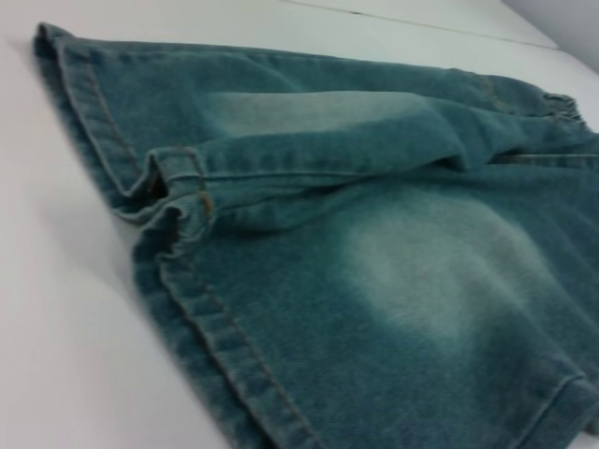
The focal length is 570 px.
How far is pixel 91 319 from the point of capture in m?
0.207

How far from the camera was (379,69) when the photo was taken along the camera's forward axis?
467 millimetres

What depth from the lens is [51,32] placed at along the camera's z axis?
0.318 meters

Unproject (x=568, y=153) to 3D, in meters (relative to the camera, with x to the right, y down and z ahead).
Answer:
(0.218, -0.059, 0.457)

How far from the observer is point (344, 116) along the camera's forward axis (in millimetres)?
332

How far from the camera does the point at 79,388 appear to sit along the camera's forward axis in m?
0.187

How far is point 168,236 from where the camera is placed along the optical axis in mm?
223

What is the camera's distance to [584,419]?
0.827ft

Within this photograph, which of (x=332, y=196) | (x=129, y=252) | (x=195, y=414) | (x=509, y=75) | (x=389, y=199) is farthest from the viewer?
(x=509, y=75)

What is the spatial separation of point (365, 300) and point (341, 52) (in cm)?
29.5

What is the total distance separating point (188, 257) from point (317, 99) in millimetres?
151

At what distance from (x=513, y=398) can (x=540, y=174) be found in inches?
8.55

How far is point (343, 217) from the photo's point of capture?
0.998ft

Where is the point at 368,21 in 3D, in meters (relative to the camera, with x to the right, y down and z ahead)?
(0.077, -0.214, 0.594)

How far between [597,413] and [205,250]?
0.190 meters

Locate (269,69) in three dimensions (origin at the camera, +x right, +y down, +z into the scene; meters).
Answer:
(-0.017, -0.112, 0.403)

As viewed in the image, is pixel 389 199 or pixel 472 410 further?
pixel 389 199

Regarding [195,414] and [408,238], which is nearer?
[195,414]

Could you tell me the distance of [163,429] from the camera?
18.9 centimetres

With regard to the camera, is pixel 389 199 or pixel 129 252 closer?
pixel 129 252

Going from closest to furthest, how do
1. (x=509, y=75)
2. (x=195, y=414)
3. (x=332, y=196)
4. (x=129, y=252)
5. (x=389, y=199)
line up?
(x=195, y=414) → (x=129, y=252) → (x=332, y=196) → (x=389, y=199) → (x=509, y=75)

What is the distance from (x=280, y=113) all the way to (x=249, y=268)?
12.3 centimetres

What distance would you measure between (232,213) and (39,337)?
8.3 centimetres
